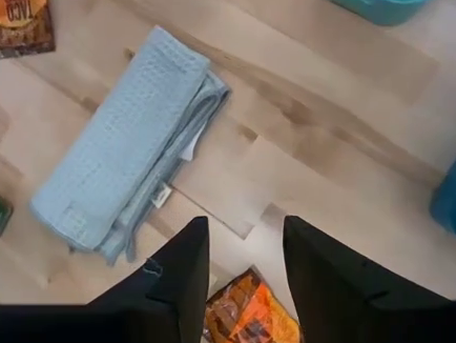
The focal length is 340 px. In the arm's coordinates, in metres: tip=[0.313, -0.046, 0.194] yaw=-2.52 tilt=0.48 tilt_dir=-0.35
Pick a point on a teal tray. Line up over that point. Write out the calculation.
Teal tray: pixel (387, 5)
Going straight down, the gripper lands at: (297, 204)
Gap right in the image ≈ 0.067 m
Gap up in the image ≈ 0.147 m
Image right, in the arm's axes = (cos(yaw), sin(yaw)) = (cos(-2.52), sin(-2.52)) = (-0.813, -0.582)
Image up, in the arm's axes = (-sin(yaw), cos(yaw)) = (0.582, -0.813)
Move = gap right · image right + gap up · image up = 0.067 · (-0.813, -0.582) + 0.147 · (0.582, -0.813) = (0.031, -0.159) m
New position = tip + move = (0.313, -0.046) + (0.031, -0.159) = (0.344, -0.205) m
Distance to move = √(0.031² + (-0.159)²) = 0.162 m
Lined up already (within 0.02 m)? 0.162 ≥ 0.02, so no
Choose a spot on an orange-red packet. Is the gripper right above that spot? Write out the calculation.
Orange-red packet: pixel (20, 11)
Going straight down, the gripper lands at: (297, 204)
Gap right in the image ≈ -0.294 m
Gap up in the image ≈ 0.207 m
Image right, in the arm's axes = (cos(yaw), sin(yaw)) = (cos(-2.52), sin(-2.52)) = (-0.813, -0.582)
Image up, in the arm's axes = (-sin(yaw), cos(yaw)) = (0.582, -0.813)
Move = gap right · image right + gap up · image up = -0.294 · (-0.813, -0.582) + 0.207 · (0.582, -0.813) = (0.359, 0.003) m
New position = tip + move = (0.313, -0.046) + (0.359, 0.003) = (0.672, -0.043) m
Distance to move = √(0.359² + 0.003²) = 0.359 m
Lined up (within 0.02 m)? 0.359 ≥ 0.02, so no
